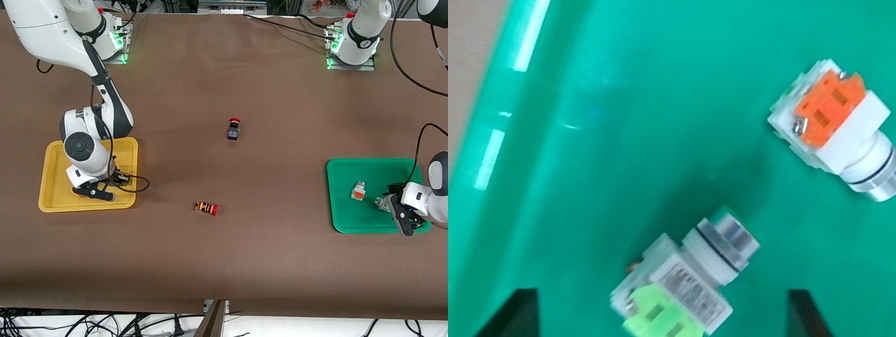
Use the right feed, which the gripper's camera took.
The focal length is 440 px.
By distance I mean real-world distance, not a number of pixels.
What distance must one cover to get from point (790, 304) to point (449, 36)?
0.17 m

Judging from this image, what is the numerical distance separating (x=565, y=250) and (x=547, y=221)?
0.02 meters

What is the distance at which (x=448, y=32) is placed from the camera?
0.18 meters

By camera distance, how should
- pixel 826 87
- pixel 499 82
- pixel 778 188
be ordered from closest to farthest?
pixel 499 82 < pixel 826 87 < pixel 778 188

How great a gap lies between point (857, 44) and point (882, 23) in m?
0.02

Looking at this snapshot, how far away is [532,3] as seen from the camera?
16.9 centimetres

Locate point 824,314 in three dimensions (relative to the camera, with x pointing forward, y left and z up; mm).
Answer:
(234, -80, -76)

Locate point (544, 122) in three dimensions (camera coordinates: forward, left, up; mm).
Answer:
(195, 56, 20)

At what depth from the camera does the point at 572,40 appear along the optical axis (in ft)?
0.63

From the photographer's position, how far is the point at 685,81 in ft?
0.66

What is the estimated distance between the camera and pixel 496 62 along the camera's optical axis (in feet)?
0.56

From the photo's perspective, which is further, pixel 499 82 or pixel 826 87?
pixel 826 87

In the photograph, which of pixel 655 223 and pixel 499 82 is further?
pixel 655 223

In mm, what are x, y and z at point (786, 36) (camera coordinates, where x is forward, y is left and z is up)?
(202, -54, 62)

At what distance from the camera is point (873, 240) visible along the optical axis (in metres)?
0.23

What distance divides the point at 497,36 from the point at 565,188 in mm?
72

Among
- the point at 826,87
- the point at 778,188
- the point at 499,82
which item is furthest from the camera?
the point at 778,188

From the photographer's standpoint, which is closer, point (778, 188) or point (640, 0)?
point (640, 0)

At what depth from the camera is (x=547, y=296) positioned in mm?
207

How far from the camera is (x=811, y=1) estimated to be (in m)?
0.20

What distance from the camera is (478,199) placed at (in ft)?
0.58

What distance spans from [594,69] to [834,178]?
129 mm

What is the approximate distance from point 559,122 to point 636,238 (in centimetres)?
6.4
